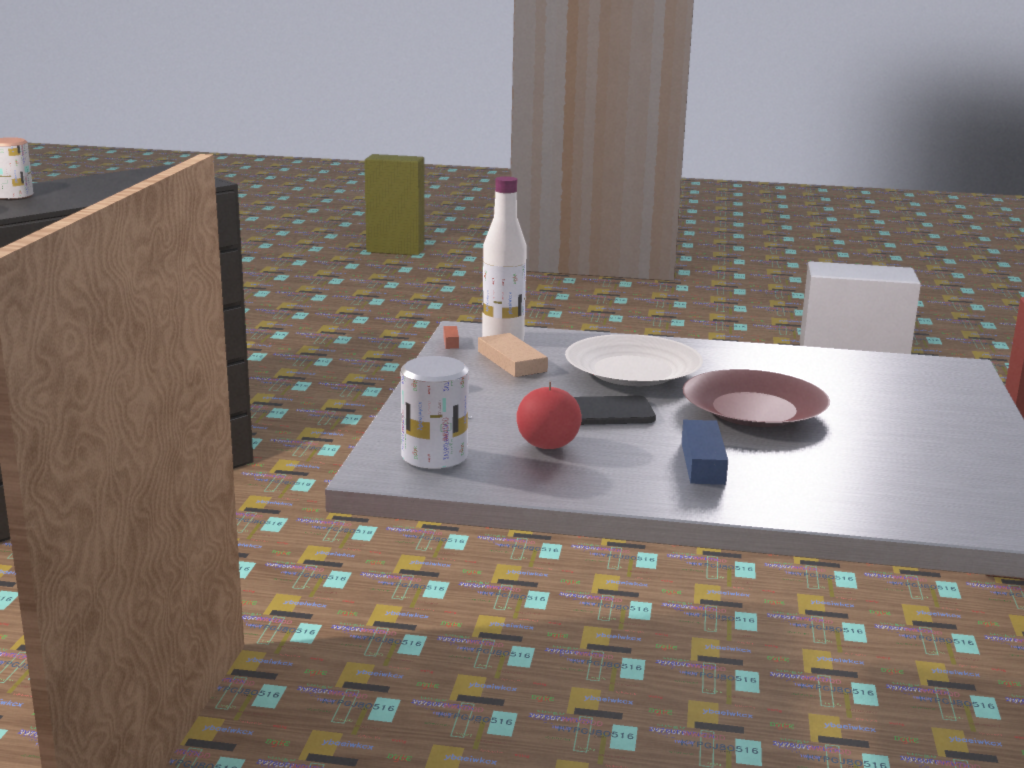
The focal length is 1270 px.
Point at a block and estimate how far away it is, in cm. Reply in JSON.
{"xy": [704, 452], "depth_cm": 138.1}
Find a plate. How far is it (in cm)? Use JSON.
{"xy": [756, 397], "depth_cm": 160.8}
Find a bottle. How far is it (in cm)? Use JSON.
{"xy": [504, 266], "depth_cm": 174.5}
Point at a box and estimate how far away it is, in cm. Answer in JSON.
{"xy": [513, 354], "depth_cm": 168.8}
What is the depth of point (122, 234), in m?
1.59
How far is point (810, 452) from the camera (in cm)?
146.0
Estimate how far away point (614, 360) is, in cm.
172.6
